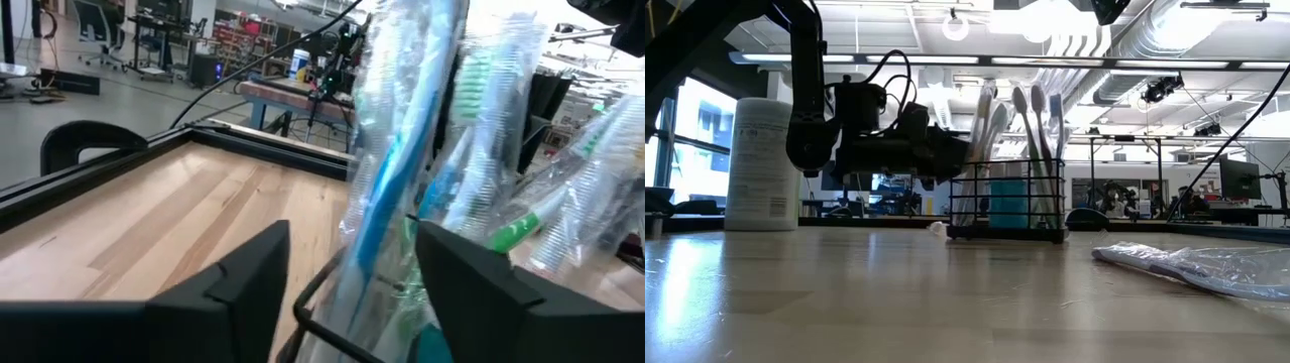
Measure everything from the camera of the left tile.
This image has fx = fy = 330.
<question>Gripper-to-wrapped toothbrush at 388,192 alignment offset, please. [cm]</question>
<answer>right 0.9 cm and up 2.0 cm</answer>
